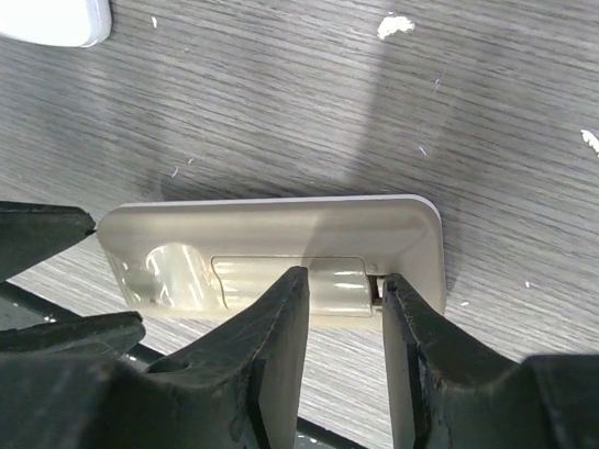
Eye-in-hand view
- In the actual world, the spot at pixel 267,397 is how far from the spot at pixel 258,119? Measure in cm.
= 10.7
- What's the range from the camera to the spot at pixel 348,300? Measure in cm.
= 15.7
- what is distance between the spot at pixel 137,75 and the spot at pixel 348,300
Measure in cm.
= 11.2
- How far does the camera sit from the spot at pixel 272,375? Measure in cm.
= 8.6
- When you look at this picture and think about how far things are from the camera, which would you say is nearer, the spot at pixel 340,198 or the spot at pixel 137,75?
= spot at pixel 340,198
